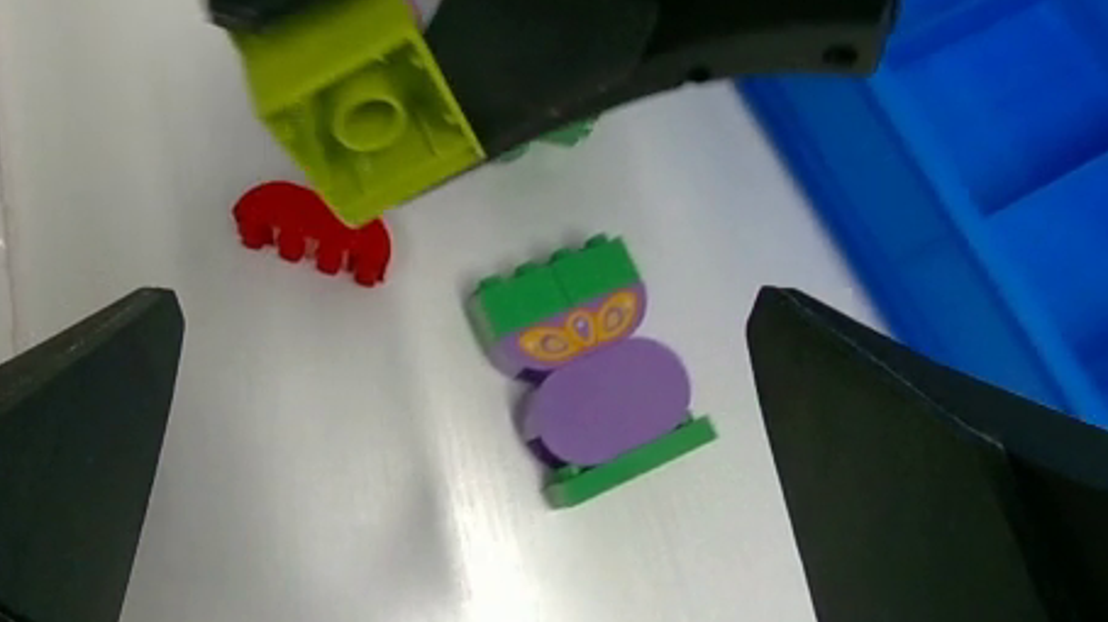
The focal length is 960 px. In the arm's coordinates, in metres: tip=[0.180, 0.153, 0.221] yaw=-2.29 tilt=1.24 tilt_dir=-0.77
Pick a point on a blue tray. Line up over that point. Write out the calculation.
Blue tray: pixel (1028, 184)
Spot straight below the gripper: (374, 471)
Gap right in the picture: about 0.303 m
Gap up in the picture: about 0.131 m
Picture right, in the arm's axes = (cos(yaw), sin(yaw)) = (cos(-2.29), sin(-2.29)) = (-0.659, -0.752)
Picture up, in the arm's axes = (-sin(yaw), cos(yaw)) = (0.752, -0.659)
Move = gap right * picture right + gap up * picture up = 0.303 * (-0.659, -0.752) + 0.131 * (0.752, -0.659) = (-0.101, -0.314) m
Target = tip + move = (0.180, 0.153) + (-0.101, -0.314) = (0.079, -0.161) m
Distance to move = sqrt((-0.101)^2 + (-0.314)^2) = 0.330 m
Already lined up (within 0.02 m)? 0.330 >= 0.02, so no
